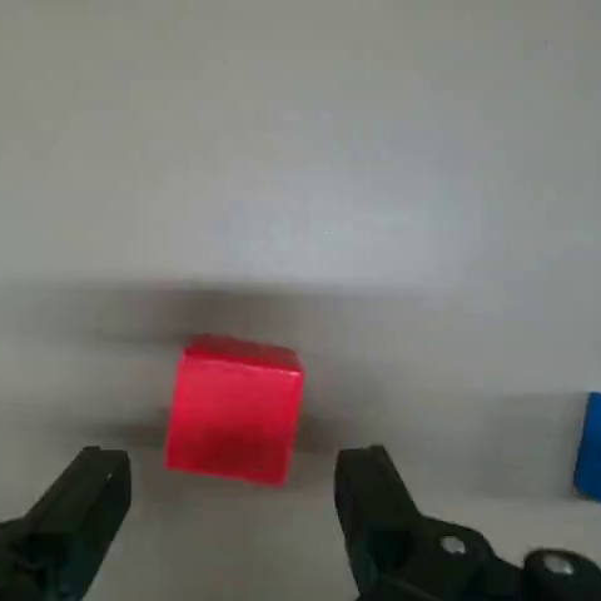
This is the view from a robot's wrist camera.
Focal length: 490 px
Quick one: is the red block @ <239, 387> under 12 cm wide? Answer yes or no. yes
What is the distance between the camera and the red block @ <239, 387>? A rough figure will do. 7 in
